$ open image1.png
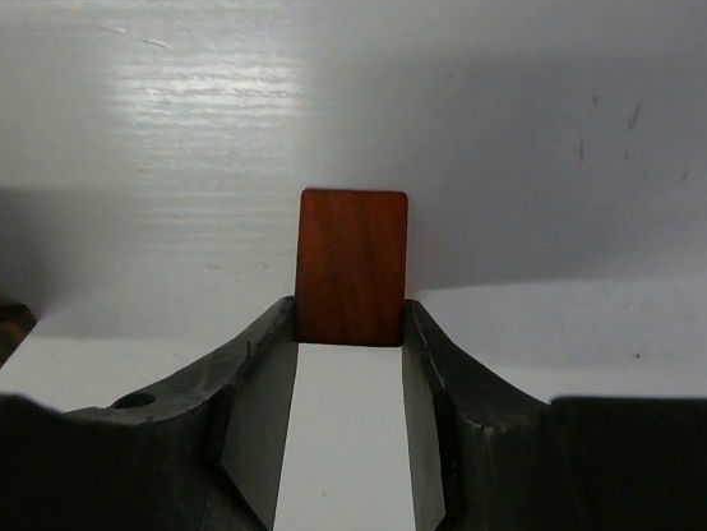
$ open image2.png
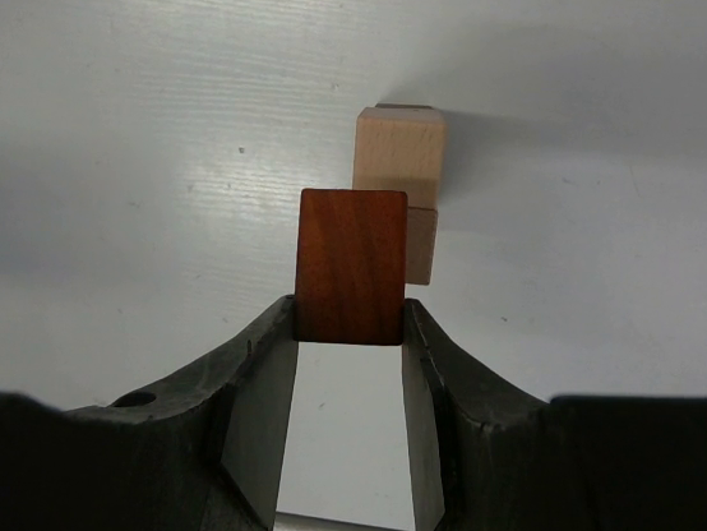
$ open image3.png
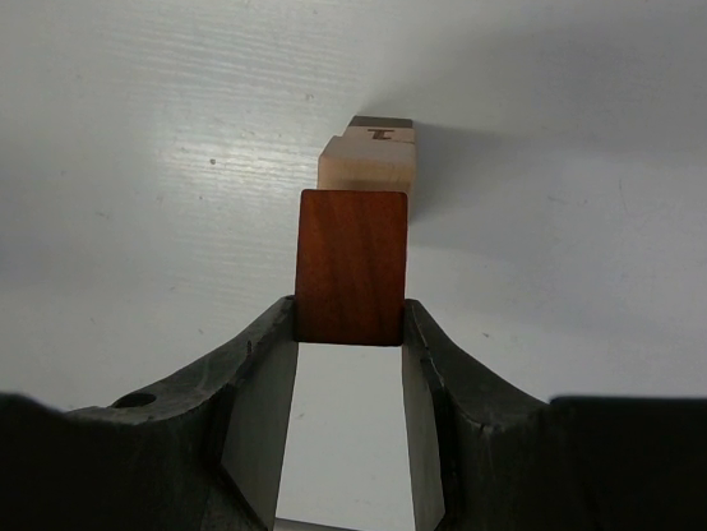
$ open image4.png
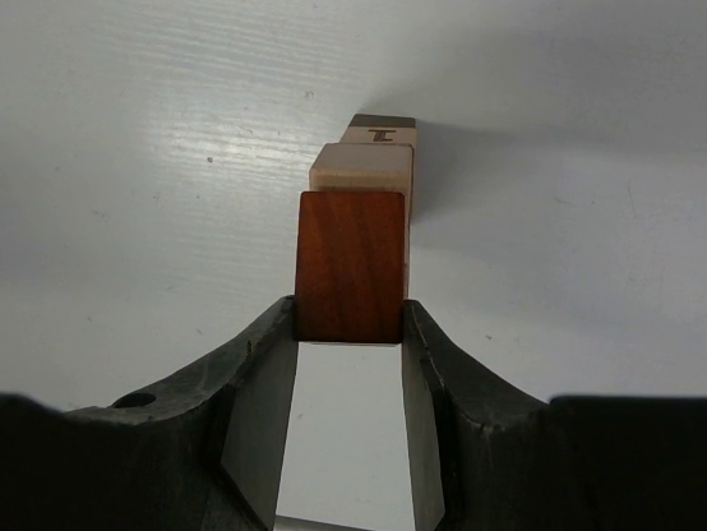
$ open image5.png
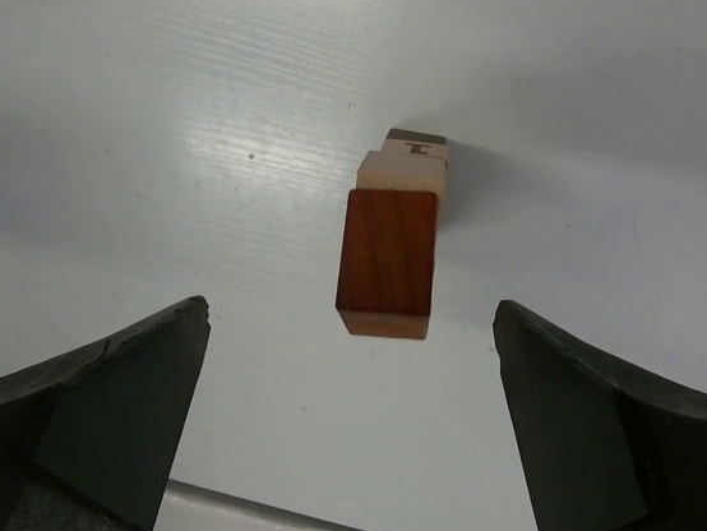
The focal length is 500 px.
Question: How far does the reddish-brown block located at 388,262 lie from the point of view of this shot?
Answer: 163 mm

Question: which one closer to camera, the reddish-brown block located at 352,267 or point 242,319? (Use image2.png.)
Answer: the reddish-brown block located at 352,267

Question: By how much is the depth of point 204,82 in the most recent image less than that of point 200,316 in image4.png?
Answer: 44 mm

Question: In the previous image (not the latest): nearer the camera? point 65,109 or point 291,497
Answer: point 65,109

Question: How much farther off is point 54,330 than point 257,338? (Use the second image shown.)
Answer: 236 mm

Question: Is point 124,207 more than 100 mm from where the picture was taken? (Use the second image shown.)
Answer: yes

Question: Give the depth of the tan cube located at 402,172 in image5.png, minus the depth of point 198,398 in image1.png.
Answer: 92 mm

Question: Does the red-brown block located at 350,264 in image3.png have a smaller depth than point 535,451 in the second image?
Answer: no

